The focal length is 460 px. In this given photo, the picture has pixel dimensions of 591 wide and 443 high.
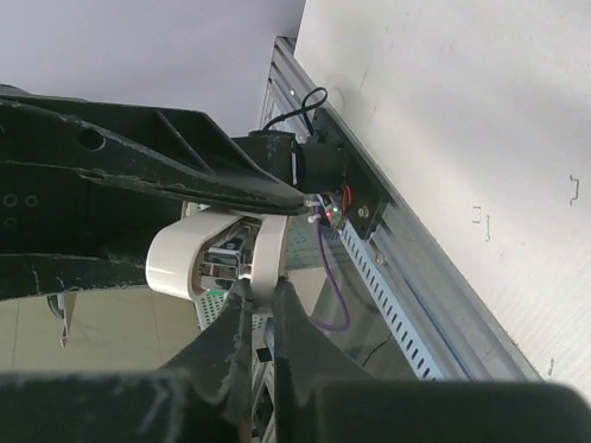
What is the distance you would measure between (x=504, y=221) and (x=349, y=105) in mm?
268

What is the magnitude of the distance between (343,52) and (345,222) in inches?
8.24

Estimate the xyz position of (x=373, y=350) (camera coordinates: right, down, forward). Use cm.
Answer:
(9.2, 15.4, 55.2)

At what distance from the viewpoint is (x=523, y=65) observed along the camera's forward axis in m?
0.337

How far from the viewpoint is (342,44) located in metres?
0.574

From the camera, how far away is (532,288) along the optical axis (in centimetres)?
34.0

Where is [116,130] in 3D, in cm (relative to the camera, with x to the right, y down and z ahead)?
(-7.5, -3.8, 19.0)

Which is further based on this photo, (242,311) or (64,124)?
(64,124)

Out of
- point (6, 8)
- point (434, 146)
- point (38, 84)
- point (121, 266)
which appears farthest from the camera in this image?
point (38, 84)

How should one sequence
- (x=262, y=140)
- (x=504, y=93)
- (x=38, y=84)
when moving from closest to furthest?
1. (x=504, y=93)
2. (x=262, y=140)
3. (x=38, y=84)

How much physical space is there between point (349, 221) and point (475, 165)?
0.213 meters

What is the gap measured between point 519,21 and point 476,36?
0.040 metres

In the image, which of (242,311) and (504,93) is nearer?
(242,311)

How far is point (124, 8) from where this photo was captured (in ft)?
2.188

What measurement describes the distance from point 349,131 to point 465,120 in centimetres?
19.8

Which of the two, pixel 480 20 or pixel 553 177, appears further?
pixel 480 20

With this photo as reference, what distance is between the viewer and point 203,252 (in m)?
0.151

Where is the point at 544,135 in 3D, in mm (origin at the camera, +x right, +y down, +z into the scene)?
(170, -58, 325)

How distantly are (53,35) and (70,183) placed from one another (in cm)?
59.7

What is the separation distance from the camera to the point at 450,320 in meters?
0.422

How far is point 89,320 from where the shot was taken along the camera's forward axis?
2572 mm

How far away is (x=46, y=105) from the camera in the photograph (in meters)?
0.166

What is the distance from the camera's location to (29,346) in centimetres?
221.6
